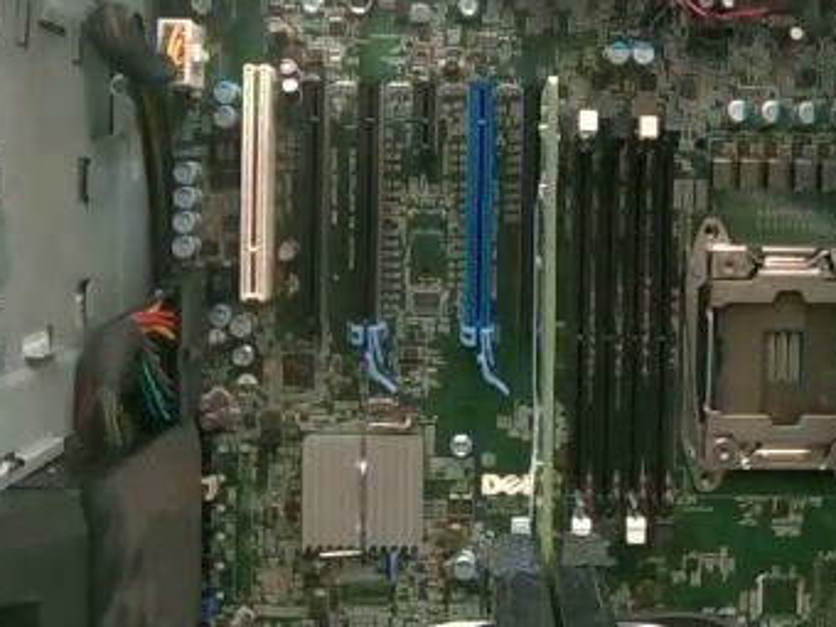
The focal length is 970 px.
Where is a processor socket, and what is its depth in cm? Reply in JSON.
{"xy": [778, 365], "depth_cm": 36.5}
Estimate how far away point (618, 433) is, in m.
0.364
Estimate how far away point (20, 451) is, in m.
0.263
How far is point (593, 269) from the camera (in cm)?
36.4
